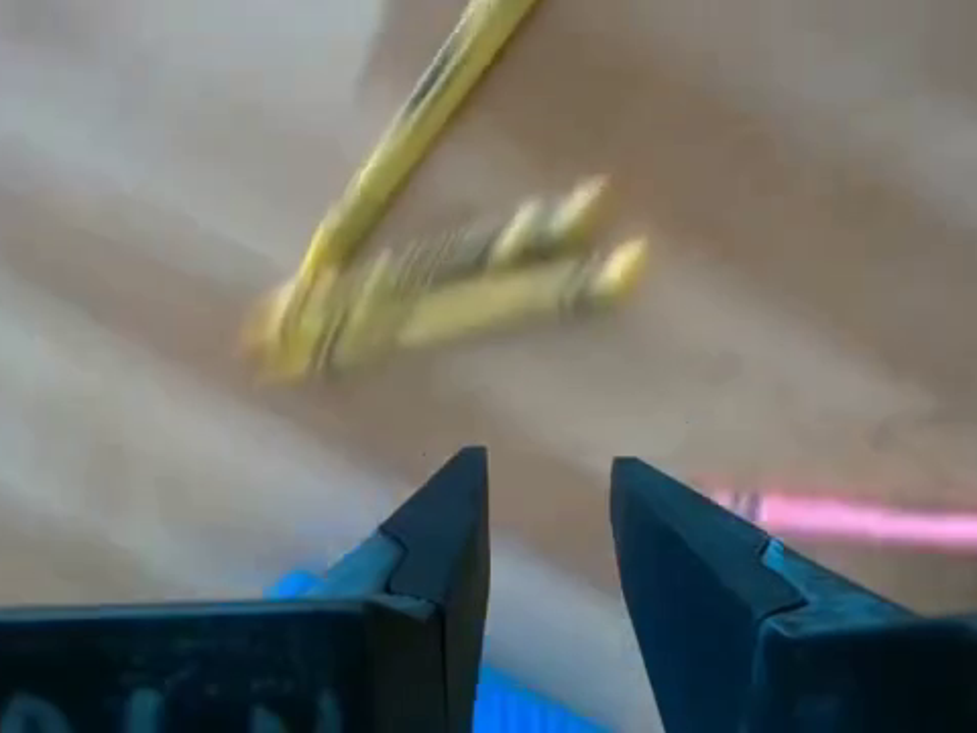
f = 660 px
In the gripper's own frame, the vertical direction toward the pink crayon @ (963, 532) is down.
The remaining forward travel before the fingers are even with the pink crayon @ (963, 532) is 0.04 m.
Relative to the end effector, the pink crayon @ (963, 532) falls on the right.
